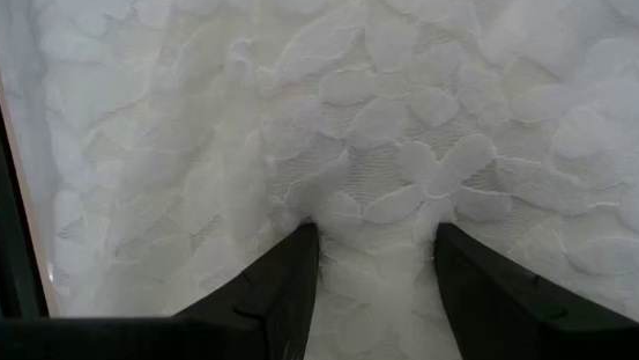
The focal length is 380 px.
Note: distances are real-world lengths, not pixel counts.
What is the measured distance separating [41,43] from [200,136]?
5.0cm

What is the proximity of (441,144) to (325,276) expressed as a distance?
1.71 inches

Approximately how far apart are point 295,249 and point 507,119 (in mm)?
59

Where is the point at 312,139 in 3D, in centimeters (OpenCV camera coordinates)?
(-0.2, -1.0, 9.2)

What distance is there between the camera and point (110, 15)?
0.101 meters

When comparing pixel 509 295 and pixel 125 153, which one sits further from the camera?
pixel 125 153

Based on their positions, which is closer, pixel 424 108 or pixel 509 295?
pixel 509 295

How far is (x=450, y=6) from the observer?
0.087 meters

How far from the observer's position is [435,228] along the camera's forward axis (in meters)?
0.089

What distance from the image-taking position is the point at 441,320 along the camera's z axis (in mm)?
90

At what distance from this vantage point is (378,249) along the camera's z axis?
91 millimetres

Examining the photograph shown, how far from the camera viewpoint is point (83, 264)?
0.333ft

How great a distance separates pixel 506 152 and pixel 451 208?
0.019 m

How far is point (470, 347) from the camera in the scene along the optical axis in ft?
0.262

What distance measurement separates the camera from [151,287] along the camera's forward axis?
10.0 cm

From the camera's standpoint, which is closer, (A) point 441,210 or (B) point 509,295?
(B) point 509,295

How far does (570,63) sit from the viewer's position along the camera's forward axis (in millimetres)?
84

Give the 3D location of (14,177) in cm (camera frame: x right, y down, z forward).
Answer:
(-8.4, -0.1, 10.7)

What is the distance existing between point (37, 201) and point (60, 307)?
0.029 m

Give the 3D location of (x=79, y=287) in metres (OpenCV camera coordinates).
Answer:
(-0.064, 0.029, 0.103)

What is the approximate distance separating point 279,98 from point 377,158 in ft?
0.093
